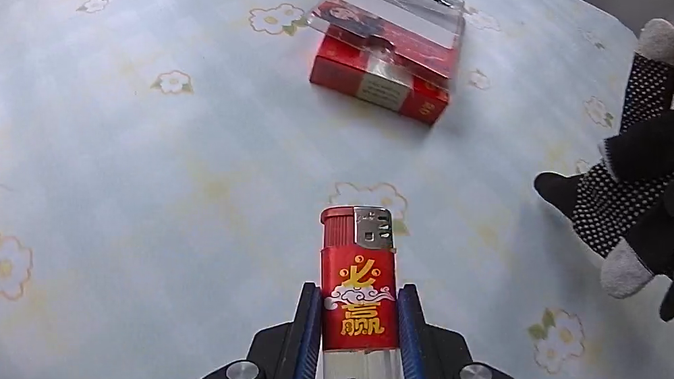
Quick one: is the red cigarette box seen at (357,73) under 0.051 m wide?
yes

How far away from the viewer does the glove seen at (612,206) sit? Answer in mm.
about 173 mm

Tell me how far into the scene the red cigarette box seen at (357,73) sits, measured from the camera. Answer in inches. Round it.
about 10 in

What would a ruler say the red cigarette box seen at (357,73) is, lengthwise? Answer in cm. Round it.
about 9 cm

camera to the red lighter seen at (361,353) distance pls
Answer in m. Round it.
about 0.11 m

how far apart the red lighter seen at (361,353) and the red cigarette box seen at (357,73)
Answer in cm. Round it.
about 18 cm

